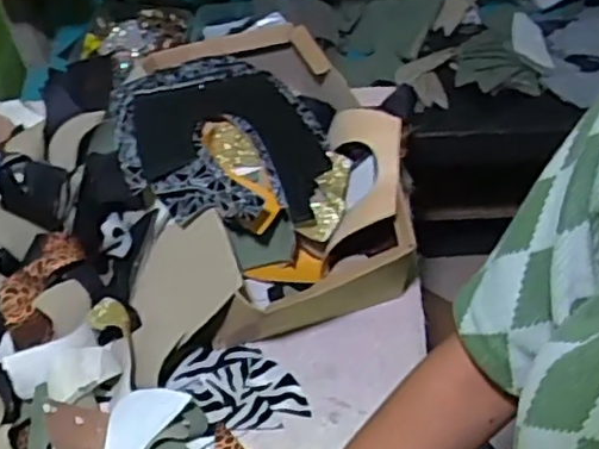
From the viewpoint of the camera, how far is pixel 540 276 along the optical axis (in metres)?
0.398

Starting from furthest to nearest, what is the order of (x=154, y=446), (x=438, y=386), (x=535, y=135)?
(x=535, y=135)
(x=154, y=446)
(x=438, y=386)

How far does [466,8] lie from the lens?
117.7 cm

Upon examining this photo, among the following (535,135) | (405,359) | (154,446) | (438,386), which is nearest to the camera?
(438,386)

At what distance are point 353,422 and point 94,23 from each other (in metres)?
0.787

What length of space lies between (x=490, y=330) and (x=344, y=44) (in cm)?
83.2

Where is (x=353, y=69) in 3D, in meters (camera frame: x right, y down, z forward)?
(0.086, -0.249, 1.185)

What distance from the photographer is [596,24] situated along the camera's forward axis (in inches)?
47.87

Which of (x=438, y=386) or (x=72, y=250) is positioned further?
(x=72, y=250)

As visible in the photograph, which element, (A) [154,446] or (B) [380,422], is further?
(A) [154,446]

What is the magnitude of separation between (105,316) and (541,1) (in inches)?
36.12

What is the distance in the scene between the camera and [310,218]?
2.465ft

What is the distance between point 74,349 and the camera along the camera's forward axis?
2.298 ft

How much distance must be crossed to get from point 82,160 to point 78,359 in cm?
24.2

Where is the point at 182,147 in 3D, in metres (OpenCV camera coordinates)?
(-0.118, -0.078, 0.736)

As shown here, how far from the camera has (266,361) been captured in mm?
745

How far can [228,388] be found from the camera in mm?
726

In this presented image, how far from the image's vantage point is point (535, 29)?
1.192m

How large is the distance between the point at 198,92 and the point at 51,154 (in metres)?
0.190

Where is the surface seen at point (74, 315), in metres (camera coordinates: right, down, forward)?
(-0.224, 0.090, 0.719)

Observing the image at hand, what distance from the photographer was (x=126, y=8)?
117.0 centimetres

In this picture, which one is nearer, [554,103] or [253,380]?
[253,380]

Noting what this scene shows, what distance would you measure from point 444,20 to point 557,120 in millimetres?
240
